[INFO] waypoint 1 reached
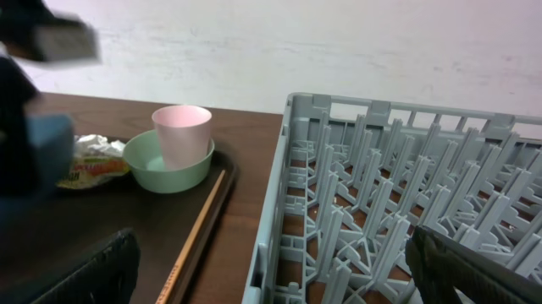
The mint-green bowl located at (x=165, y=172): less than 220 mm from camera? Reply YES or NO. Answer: NO.
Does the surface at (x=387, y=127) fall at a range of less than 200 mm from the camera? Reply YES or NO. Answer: NO.
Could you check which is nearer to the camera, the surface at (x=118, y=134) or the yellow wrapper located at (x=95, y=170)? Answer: The yellow wrapper located at (x=95, y=170).
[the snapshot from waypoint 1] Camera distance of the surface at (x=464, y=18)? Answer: 479 mm.
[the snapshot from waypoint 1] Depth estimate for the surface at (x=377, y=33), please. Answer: 508 mm.
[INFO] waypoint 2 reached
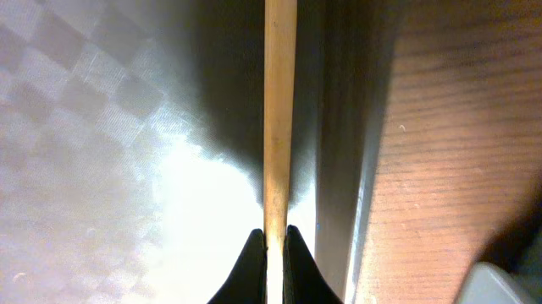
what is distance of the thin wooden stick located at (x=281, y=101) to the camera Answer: 79 mm.
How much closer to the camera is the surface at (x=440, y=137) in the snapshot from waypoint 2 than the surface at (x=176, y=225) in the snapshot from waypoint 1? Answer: 219 mm.
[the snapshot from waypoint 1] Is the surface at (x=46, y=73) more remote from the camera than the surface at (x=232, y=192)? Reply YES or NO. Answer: YES.
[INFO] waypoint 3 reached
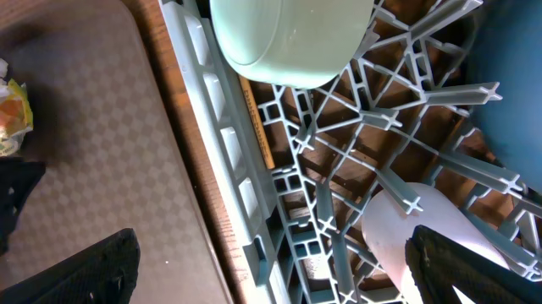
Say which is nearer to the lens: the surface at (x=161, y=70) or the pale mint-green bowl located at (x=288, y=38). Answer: The pale mint-green bowl located at (x=288, y=38).
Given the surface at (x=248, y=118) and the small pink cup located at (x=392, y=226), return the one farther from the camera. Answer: The surface at (x=248, y=118).
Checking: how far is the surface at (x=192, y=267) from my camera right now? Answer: 302 mm.
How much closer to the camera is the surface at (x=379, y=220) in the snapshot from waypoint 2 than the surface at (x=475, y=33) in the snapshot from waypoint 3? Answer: 87 mm.
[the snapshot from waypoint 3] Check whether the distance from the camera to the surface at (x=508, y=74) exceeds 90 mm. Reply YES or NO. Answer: YES.
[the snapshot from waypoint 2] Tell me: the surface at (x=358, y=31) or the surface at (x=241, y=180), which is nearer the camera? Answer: The surface at (x=358, y=31).
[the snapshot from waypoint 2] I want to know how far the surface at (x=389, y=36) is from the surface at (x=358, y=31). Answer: 9 mm.
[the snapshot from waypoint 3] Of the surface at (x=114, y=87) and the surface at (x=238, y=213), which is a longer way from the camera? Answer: The surface at (x=114, y=87).
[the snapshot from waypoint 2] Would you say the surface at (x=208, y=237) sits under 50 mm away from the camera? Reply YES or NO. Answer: NO.
